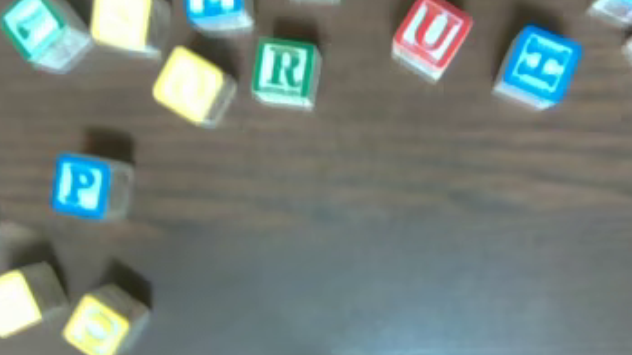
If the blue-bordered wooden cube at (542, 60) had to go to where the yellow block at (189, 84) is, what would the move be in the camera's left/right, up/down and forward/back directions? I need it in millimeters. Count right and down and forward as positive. [-178, +7, +18]
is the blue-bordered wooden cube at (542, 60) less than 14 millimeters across no
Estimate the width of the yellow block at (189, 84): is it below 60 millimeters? yes
